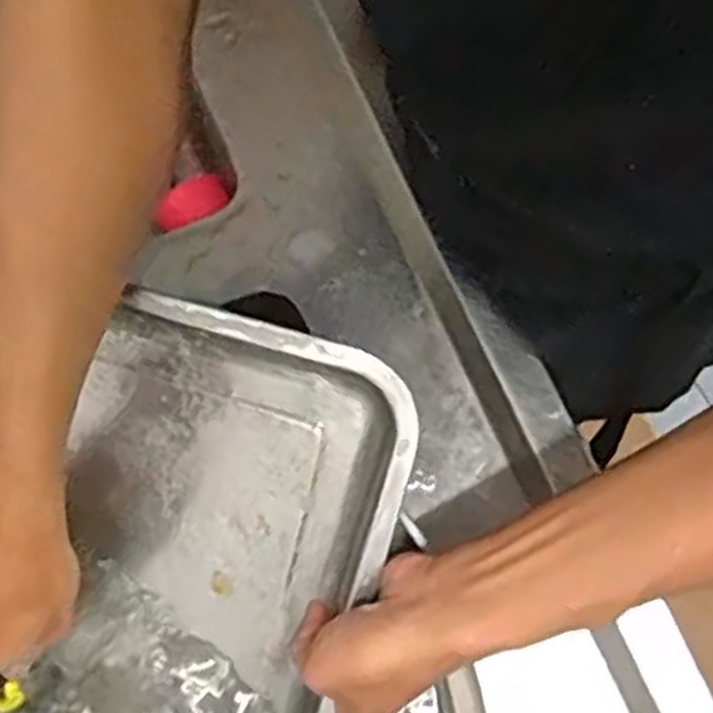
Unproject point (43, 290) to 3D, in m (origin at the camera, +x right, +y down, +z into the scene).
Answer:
(-0.128, -0.026, 0.374)

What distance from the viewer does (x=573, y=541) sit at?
0.39 metres

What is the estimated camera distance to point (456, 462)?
0.56 m

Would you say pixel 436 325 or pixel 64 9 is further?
pixel 436 325

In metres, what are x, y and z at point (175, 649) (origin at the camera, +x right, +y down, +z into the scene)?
(-0.103, 0.166, 0.509)

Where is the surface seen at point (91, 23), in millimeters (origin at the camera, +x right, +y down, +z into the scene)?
(-98, -122, 346)

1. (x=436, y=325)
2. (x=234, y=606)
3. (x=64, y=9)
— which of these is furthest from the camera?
(x=436, y=325)

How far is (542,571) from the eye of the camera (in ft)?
1.27

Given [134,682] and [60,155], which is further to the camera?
[134,682]

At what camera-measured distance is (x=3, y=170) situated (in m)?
0.36

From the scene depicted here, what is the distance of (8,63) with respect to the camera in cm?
34.8

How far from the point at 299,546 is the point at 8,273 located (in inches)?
8.30

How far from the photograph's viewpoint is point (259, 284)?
593 mm

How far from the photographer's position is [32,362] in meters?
0.38

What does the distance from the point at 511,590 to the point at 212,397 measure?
192 mm

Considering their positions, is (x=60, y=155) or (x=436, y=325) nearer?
(x=60, y=155)

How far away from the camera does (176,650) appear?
50.9cm

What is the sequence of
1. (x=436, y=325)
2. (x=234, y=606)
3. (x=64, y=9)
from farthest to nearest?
(x=436, y=325) > (x=234, y=606) > (x=64, y=9)

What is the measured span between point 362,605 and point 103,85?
0.831 ft

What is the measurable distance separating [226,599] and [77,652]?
0.310ft

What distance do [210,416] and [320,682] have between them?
0.16 meters

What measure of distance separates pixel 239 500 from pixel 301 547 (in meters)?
0.04

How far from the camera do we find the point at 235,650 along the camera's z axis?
0.50m
